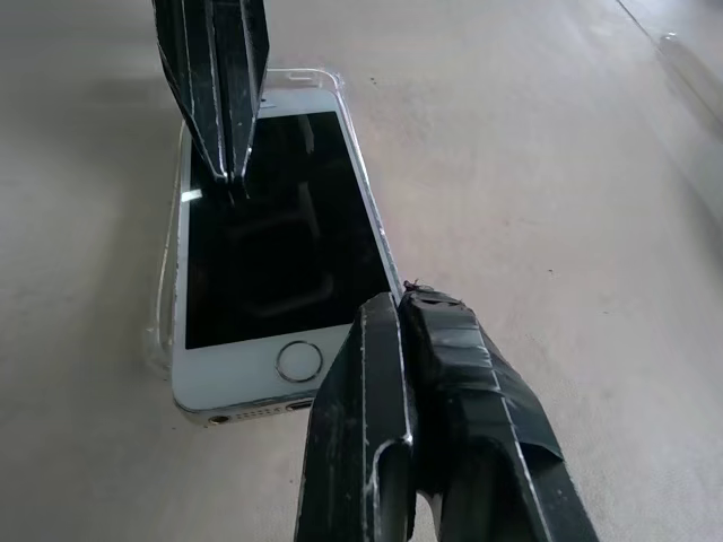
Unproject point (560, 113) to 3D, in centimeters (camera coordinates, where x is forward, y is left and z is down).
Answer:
(19.2, -8.9, -6.8)

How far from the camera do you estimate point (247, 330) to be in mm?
107

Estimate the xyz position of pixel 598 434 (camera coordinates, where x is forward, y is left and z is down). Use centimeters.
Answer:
(11.8, -6.5, 4.4)

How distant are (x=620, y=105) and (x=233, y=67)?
17.4 centimetres

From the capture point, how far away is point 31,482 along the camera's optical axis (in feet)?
0.324

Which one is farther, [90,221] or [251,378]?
[90,221]

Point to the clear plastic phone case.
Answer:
(165, 295)

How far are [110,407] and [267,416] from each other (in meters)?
0.039

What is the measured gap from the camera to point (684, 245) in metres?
0.159

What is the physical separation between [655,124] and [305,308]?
185mm

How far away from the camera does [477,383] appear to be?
63 mm

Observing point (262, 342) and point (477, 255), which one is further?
point (477, 255)

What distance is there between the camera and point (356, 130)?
6.71 inches

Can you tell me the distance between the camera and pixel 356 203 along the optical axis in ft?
0.446

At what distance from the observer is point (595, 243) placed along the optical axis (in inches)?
6.09

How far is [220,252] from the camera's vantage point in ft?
0.392

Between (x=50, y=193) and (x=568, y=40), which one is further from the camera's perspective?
(x=568, y=40)

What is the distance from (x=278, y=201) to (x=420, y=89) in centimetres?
9.5
